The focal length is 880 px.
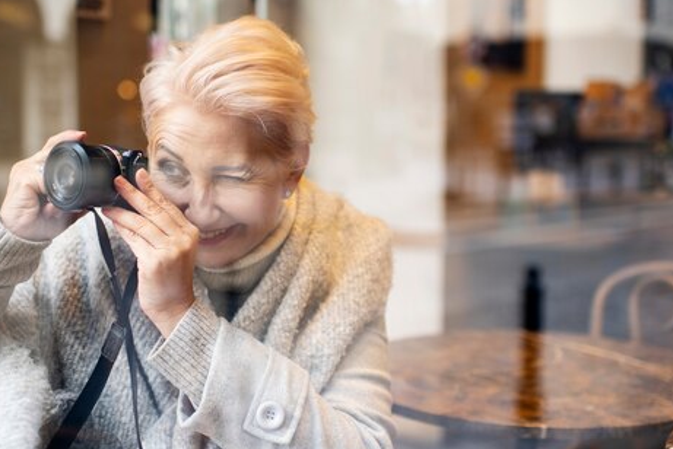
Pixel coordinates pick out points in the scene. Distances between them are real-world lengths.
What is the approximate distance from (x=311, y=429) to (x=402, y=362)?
98cm

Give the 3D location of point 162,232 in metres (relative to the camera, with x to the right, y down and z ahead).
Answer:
(-0.17, 0.01, 0.86)

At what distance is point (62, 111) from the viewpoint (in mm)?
1186

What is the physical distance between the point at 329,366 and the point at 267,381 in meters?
0.11

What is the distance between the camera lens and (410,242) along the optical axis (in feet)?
18.2

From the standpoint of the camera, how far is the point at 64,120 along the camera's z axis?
1.14 meters

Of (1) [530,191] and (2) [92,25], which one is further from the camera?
(1) [530,191]

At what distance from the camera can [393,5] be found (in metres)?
4.63

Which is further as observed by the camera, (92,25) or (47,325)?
(92,25)

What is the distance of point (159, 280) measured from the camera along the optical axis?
2.80ft

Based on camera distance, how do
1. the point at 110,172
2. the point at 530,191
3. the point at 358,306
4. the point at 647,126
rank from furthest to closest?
the point at 530,191 > the point at 647,126 > the point at 358,306 > the point at 110,172

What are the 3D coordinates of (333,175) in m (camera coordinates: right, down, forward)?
(-0.01, -0.22, 4.05)

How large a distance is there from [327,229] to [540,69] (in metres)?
5.65

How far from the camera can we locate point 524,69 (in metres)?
6.58

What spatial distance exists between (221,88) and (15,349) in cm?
36

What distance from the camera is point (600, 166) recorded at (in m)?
5.60

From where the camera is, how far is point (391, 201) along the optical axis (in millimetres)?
5395

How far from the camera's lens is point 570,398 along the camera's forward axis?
167cm

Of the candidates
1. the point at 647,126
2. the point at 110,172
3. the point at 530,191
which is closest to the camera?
the point at 110,172

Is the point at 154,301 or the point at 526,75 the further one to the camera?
the point at 526,75

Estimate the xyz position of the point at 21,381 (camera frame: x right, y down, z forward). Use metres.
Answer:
(-0.33, 0.17, 0.92)

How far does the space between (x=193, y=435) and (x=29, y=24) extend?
67cm

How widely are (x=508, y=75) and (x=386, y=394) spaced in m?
5.91
